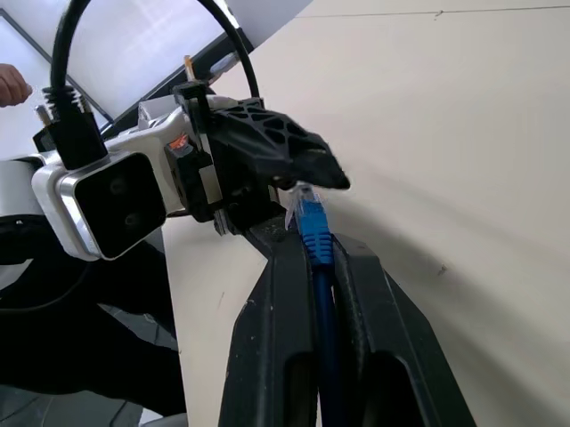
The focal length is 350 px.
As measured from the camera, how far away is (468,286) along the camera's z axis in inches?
6.69

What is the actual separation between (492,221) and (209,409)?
0.627 ft

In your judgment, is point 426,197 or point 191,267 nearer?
point 426,197

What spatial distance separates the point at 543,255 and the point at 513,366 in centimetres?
5.4

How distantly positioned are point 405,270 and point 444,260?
0.069 feet

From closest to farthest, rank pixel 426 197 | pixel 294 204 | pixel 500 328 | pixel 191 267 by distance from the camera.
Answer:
pixel 294 204, pixel 500 328, pixel 426 197, pixel 191 267

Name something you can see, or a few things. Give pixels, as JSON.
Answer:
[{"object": "blue ethernet cable", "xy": [313, 233]}]

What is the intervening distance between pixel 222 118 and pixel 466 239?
139 mm

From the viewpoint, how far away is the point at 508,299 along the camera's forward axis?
157 millimetres

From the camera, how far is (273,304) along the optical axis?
0.065 metres

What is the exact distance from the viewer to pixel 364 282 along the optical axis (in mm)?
70

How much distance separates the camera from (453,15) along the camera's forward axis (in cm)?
33.7

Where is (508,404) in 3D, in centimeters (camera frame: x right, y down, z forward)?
(8.7, 7.3, 13.4)

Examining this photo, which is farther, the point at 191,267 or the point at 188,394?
the point at 191,267

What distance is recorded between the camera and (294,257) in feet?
0.251

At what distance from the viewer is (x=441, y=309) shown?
0.169 m

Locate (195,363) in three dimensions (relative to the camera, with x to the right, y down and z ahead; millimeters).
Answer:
(-57, 101, 236)

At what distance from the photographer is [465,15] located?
32.6cm
